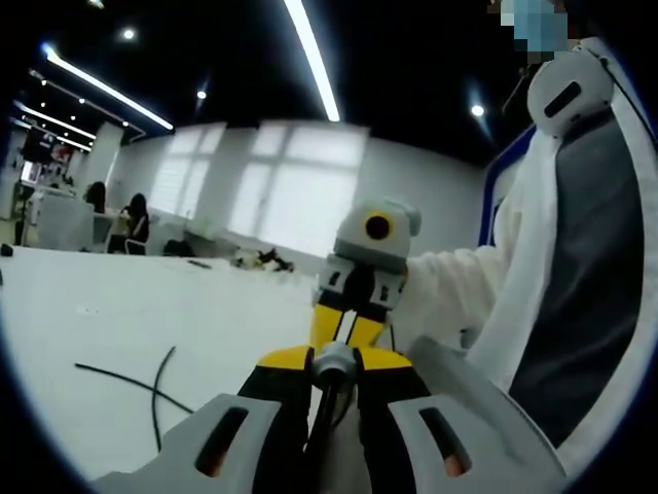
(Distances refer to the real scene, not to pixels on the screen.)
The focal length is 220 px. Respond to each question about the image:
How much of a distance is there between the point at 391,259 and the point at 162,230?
182.7 centimetres

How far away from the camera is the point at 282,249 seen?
2377mm

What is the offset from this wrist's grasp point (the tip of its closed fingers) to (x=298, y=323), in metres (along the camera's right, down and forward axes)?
(-0.131, 0.226, 0.685)

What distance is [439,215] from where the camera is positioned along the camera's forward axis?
2155 mm

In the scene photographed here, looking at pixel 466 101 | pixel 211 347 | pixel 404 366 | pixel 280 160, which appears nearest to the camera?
pixel 404 366

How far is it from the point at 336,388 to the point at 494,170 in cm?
274.4

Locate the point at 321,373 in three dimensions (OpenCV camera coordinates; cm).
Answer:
(-0.5, 5.8, 9.1)

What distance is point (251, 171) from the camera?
2.444 m

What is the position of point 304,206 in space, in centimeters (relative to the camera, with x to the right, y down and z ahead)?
(-29.6, -48.1, 235.6)

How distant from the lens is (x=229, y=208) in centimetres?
245.6

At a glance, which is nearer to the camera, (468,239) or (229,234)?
(468,239)

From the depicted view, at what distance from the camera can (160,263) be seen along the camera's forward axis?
2.944ft

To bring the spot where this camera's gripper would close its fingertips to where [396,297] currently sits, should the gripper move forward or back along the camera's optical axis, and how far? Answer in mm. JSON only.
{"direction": "forward", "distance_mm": 74}

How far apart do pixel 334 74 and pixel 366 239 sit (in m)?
2.384

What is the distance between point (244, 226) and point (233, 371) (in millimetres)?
2269

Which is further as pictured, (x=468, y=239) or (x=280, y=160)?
(x=280, y=160)

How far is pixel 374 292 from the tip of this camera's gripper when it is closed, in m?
0.087

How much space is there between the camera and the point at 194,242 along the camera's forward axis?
205.9 cm

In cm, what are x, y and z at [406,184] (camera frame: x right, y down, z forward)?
(82.2, -71.5, 221.5)

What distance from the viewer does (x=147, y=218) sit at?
1720 mm

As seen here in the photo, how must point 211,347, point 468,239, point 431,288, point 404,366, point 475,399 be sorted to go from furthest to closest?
point 468,239 > point 211,347 > point 431,288 > point 475,399 > point 404,366

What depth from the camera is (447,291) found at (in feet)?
1.015

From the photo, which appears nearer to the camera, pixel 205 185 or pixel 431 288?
pixel 431 288

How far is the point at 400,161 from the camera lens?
223.0cm

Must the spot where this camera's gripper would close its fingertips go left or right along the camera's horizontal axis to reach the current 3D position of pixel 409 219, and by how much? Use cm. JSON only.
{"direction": "right", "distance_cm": 8.1}

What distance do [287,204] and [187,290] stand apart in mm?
1785

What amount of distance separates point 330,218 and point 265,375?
7.477 feet
